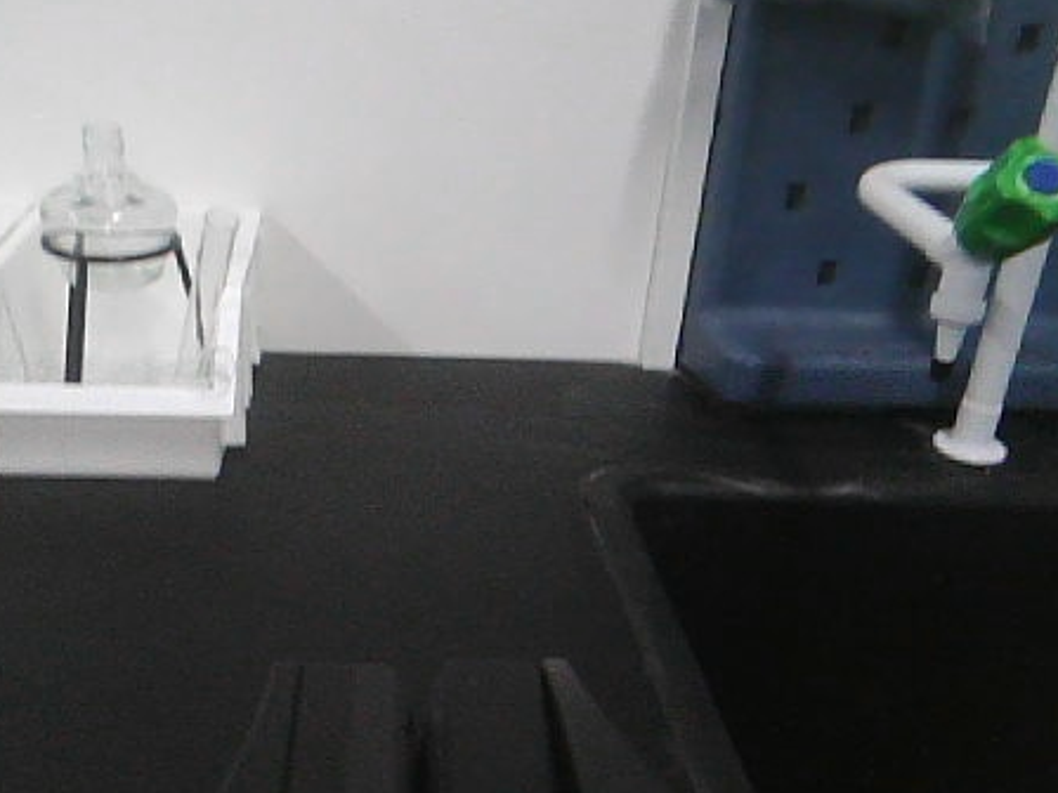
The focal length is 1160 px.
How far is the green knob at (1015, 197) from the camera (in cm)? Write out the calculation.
Actual size ≈ 3.9 cm
Endpoints: (987, 167), (1050, 235)
Size in pixels = √((1050 − 987)² + (235 − 167)²) = 93 px
Depth = focal length × actual size / size in pixels = 1160 × 3.9 / 93 = 48.6 cm
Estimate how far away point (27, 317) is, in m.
0.731
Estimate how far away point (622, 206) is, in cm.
84.6
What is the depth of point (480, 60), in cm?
79.6
